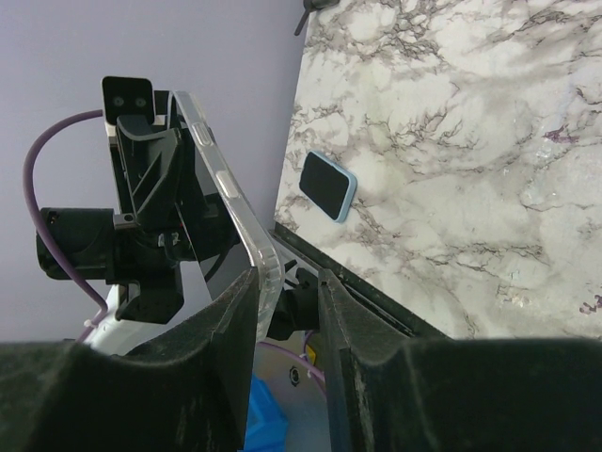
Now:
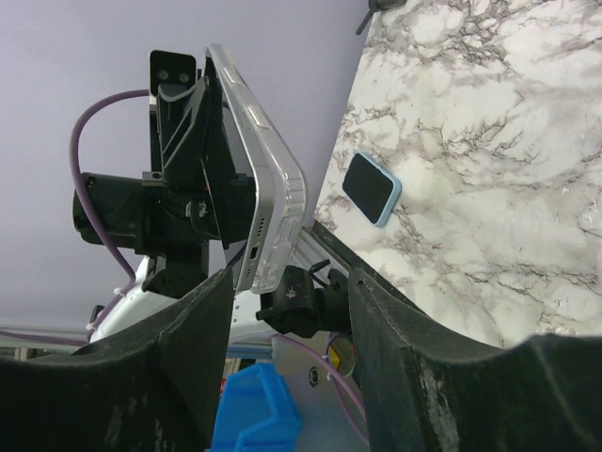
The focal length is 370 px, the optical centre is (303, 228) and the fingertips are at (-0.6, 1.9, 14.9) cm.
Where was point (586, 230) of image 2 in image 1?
[527, 206]
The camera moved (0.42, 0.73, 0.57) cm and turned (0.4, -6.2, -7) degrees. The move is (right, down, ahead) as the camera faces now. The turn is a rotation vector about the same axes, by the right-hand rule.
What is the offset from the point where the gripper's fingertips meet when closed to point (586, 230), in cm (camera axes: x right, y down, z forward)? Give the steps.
In image 1: (527, 206)
Lens distortion: small
Without the rotation = (527, 206) rotated by (-0.4, 6.2, 7) degrees = (587, 239)
Parallax in y = 239 - 230 = 9 px, too small to triangulate
Depth by eye: about 28.7 cm
Right of the camera: about 22.3 cm
Down from the camera: about 0.1 cm
From the fingertips = (right, down, depth) - fingertips = (22.3, 0.1, 28.7) - (-0.6, 1.9, 14.9) = (22.9, -1.8, 13.8) cm
Is that point where the fingertips would close? no
